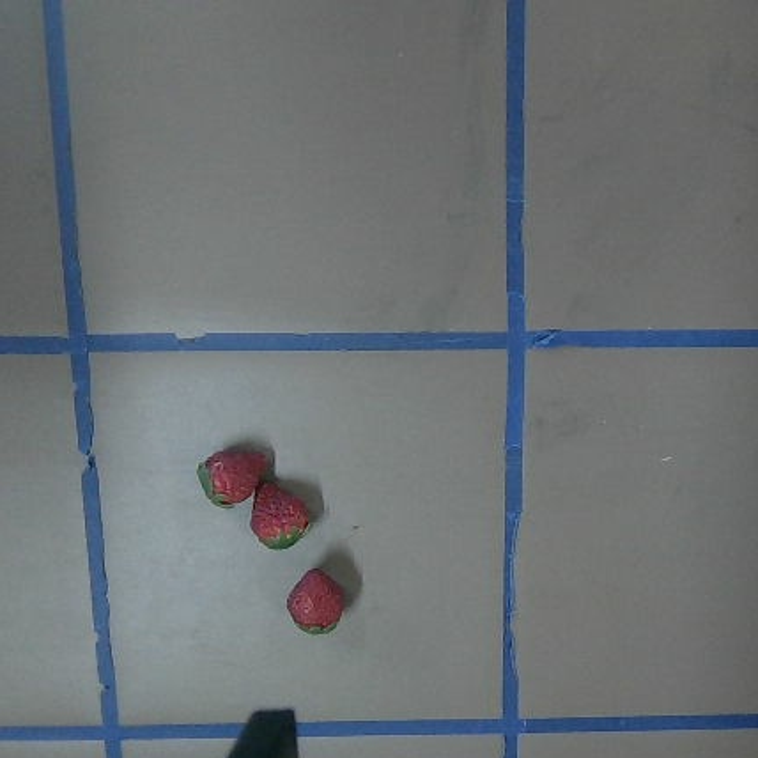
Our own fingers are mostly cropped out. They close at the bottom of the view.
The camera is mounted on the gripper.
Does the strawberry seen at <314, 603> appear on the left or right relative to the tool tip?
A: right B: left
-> B
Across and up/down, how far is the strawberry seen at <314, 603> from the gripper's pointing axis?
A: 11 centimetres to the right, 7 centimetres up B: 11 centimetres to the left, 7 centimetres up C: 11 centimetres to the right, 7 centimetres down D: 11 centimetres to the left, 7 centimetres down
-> D
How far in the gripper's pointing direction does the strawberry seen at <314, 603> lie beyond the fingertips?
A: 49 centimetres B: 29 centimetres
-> B
